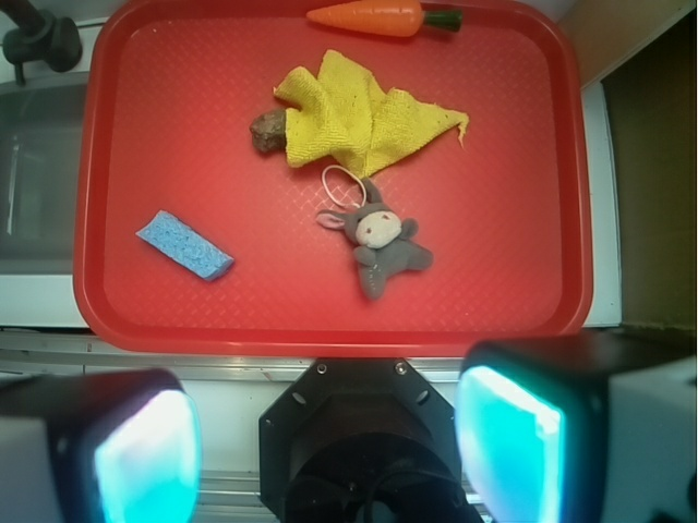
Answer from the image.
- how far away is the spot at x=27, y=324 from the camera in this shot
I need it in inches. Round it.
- 11in.
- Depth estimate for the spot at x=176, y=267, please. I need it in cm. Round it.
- 28cm.
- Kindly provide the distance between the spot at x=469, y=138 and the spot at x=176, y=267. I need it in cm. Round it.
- 26cm.
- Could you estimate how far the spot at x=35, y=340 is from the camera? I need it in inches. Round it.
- 11in.
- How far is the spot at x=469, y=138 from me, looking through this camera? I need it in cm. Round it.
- 30cm.
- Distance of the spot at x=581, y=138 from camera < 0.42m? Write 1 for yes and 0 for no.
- 1
